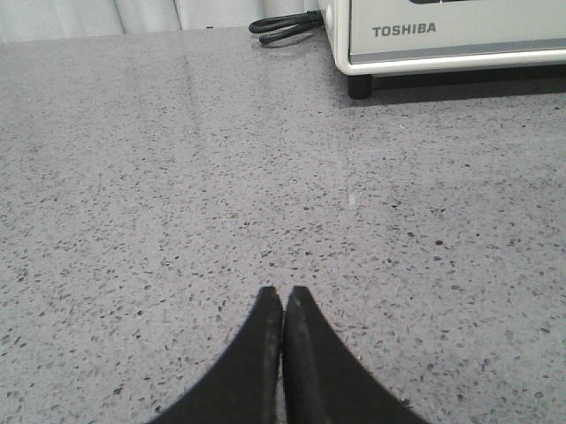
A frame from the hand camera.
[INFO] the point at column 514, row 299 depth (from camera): 16.7 cm
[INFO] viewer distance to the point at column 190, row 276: 19.6 cm
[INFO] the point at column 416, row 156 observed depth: 25.6 cm
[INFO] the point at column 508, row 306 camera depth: 16.5 cm
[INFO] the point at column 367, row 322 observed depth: 16.6 cm
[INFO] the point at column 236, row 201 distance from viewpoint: 24.0 cm
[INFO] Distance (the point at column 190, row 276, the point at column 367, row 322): 8.0 cm
